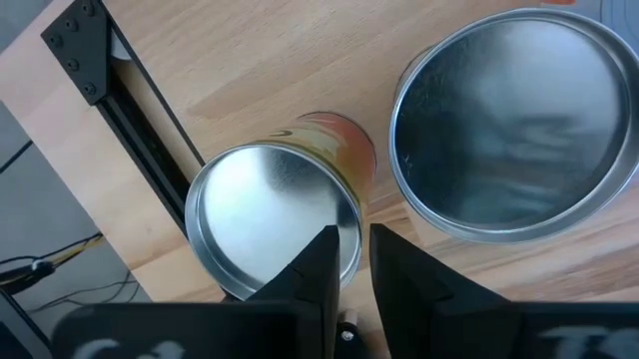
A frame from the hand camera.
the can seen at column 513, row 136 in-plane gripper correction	5 cm right, 4 cm up.
